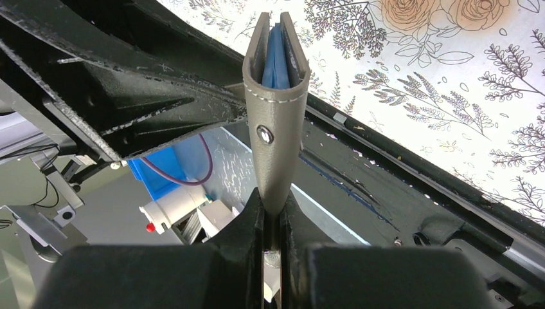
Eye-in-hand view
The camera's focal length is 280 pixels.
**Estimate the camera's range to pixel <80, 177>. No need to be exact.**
129 centimetres.

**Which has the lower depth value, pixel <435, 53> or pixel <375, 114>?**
Pixel <435, 53>.

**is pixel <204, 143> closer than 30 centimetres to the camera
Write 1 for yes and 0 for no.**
0

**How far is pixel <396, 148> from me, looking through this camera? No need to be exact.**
25 centimetres.

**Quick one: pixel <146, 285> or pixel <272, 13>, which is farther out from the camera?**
Pixel <272, 13>.

